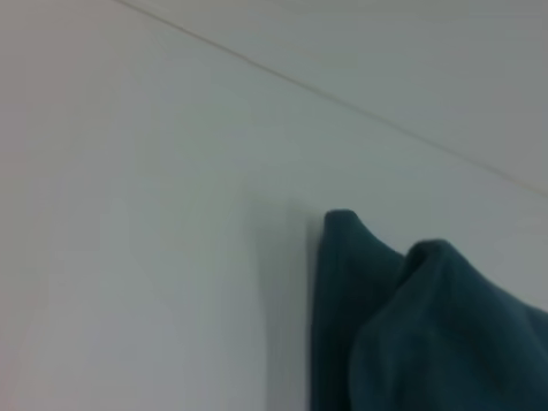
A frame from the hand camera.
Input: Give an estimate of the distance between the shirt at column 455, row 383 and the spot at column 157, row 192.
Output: 5.2 inches
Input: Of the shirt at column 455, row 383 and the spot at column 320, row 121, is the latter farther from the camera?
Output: Yes
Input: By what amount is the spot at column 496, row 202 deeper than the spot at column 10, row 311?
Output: 6.9 inches
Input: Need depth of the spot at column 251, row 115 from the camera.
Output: 12.8 inches
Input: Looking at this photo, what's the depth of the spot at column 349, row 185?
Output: 13.0 inches
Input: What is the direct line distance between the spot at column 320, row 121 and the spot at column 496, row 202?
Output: 4.3 inches
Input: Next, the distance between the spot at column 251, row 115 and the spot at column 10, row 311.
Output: 6.0 inches
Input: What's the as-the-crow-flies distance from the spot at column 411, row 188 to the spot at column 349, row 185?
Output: 1.6 inches
